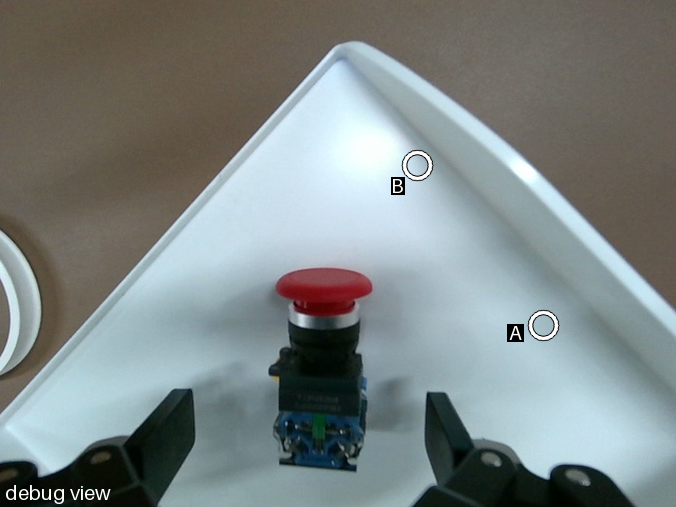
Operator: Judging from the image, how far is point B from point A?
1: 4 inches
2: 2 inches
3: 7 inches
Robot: 1
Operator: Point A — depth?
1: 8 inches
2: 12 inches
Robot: 1
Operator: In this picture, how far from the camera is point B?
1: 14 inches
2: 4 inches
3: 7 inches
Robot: 3
